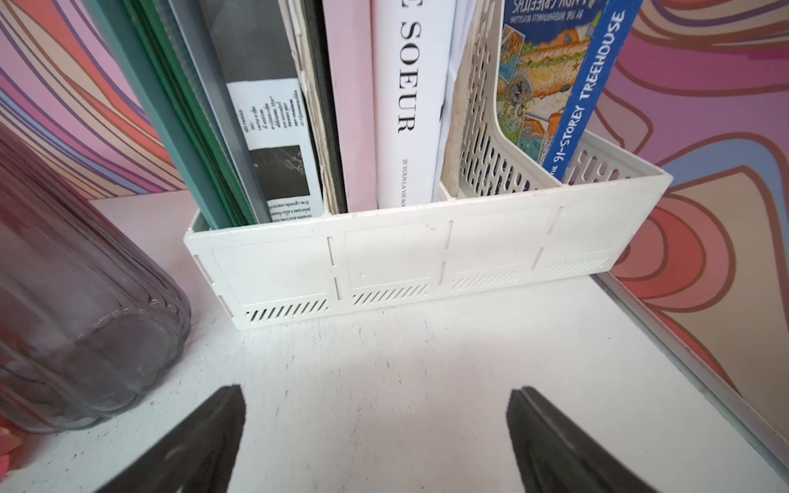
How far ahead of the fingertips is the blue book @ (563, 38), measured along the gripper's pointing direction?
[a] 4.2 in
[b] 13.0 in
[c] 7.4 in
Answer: c
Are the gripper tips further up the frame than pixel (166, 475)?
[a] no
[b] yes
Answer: b
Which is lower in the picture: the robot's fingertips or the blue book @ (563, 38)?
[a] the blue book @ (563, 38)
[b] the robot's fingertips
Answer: b
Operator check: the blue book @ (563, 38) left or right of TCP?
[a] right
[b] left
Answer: a
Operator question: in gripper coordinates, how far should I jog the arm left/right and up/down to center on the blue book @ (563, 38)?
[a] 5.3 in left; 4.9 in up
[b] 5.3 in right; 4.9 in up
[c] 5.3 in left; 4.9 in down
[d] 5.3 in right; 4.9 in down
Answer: b
